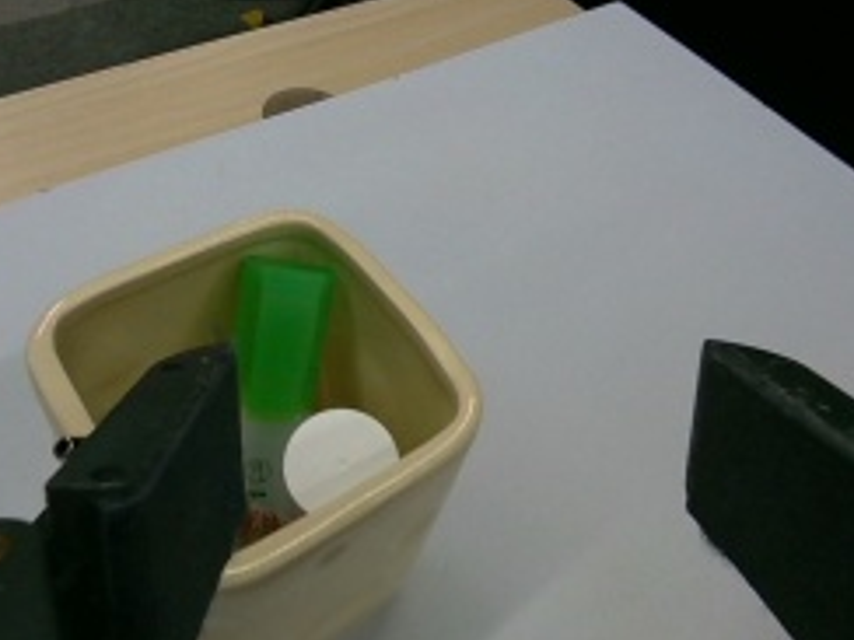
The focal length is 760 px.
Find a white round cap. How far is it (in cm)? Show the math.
Pixel: (341, 456)
Edge pixels: (288, 487), (377, 424)
Size in the image = sqrt((377 - 288)^2 + (487 - 424)^2) = 109 px
True size: about 2.5 cm
Distance from the camera = focal length * true size / size in the image = 760 * 2.5 / 109 = 17.4 cm
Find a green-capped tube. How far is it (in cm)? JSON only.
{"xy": [281, 340], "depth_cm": 19.5}
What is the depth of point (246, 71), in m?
0.449
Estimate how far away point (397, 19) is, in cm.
50.6
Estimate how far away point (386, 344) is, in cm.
19.6
